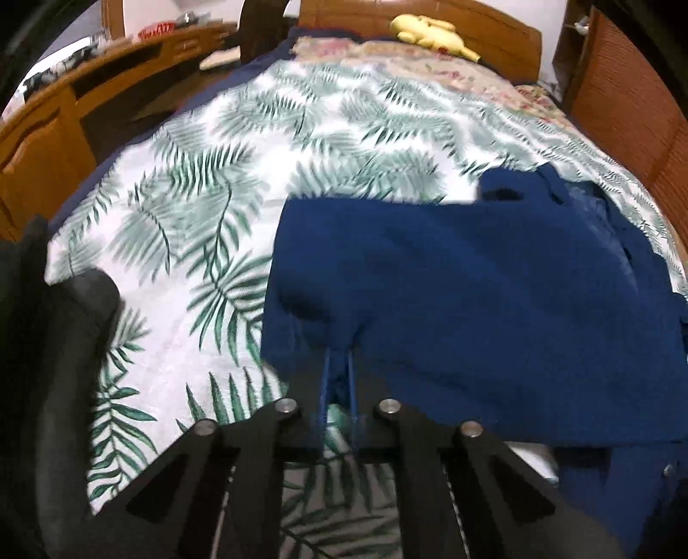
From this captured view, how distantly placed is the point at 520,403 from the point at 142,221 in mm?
308

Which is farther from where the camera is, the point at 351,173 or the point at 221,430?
the point at 351,173

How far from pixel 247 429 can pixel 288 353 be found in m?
0.054

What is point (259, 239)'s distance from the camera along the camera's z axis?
16.8cm

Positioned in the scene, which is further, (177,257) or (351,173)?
(351,173)

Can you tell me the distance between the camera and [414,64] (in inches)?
30.08

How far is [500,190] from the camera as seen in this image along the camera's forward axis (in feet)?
0.711

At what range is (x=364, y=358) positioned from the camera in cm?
10.7

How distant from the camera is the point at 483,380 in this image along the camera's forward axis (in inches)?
4.53

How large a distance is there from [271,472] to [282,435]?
1.5 cm

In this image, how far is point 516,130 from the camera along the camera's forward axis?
0.407m

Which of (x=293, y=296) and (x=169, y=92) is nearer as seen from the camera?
(x=293, y=296)

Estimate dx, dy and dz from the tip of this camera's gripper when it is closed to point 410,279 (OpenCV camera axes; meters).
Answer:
(0.037, -0.038, 0.007)

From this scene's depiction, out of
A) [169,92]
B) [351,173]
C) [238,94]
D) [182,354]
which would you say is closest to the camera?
[182,354]

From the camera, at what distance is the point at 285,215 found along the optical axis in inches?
6.06

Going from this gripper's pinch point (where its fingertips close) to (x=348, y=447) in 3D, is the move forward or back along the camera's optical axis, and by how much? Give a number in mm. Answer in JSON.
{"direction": "back", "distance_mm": 24}

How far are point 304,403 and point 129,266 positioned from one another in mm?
178

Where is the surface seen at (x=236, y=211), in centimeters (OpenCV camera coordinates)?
(-8.0, -5.7, 18.3)

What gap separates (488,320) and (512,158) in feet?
1.054

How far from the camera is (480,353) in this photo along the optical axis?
0.121 metres

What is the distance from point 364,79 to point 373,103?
191 mm

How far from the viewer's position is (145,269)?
0.505ft

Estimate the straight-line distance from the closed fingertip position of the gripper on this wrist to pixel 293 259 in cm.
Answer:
5.5

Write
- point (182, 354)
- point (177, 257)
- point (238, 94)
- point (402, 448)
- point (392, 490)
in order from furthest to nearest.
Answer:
1. point (238, 94)
2. point (177, 257)
3. point (182, 354)
4. point (392, 490)
5. point (402, 448)

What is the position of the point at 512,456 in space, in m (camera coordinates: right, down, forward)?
(0.047, 0.047, 0.050)

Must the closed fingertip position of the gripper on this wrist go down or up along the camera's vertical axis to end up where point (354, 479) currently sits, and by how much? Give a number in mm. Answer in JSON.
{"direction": "down", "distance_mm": 54}

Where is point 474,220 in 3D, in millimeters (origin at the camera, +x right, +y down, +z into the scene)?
(96, -48, 170)
